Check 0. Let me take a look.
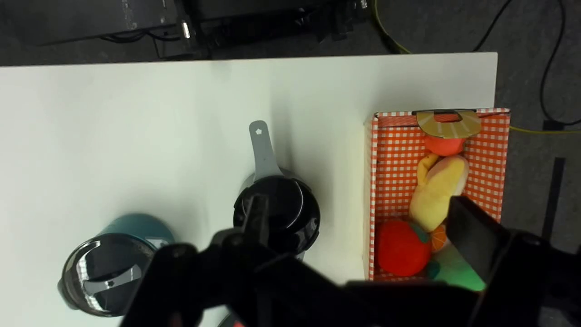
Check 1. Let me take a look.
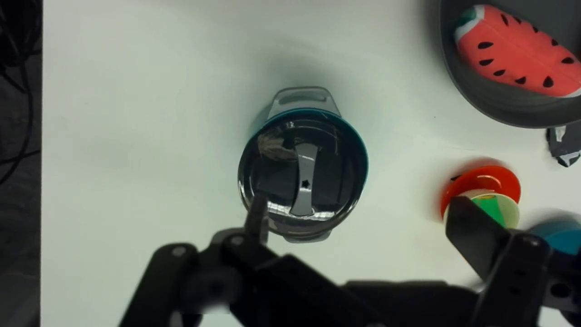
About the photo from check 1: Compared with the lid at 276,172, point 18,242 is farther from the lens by 113.6 cm.
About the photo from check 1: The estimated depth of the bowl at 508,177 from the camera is 40.3 cm.
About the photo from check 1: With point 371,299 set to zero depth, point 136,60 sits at 24.5 cm.
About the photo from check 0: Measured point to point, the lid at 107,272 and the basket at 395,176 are 42.6 cm apart.
